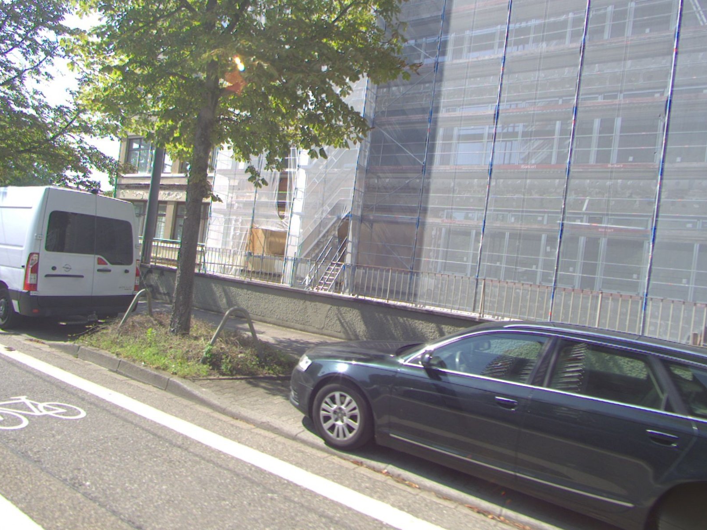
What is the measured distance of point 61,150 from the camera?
1394 cm

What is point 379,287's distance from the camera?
17.8 m

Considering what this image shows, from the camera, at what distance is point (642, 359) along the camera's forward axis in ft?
10.4

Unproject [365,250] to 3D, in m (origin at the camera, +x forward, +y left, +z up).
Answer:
(20.28, -0.55, 0.65)

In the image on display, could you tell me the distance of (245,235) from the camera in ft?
79.4

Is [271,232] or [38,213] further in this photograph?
[271,232]

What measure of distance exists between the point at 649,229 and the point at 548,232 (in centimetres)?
318

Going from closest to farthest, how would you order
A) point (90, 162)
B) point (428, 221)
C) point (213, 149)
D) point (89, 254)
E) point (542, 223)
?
1. point (213, 149)
2. point (89, 254)
3. point (90, 162)
4. point (542, 223)
5. point (428, 221)

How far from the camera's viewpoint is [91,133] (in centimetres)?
1396

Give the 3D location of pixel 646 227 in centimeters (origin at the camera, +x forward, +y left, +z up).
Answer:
(1338, -897, 110)

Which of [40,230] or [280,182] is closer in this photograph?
[40,230]

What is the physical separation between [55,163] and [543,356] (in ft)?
43.9

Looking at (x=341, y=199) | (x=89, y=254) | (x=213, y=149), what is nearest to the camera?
(x=213, y=149)

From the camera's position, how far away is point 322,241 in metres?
21.4

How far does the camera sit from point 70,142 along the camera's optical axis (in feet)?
45.3

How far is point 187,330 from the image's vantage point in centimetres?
678

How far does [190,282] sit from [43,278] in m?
2.69

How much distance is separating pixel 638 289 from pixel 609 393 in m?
10.9

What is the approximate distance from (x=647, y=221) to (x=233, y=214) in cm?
1788

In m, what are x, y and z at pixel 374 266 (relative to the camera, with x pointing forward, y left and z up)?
(18.03, -0.85, -0.05)

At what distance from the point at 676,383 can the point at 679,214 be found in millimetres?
14213

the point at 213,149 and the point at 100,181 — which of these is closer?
the point at 213,149

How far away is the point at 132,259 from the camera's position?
8.55 meters
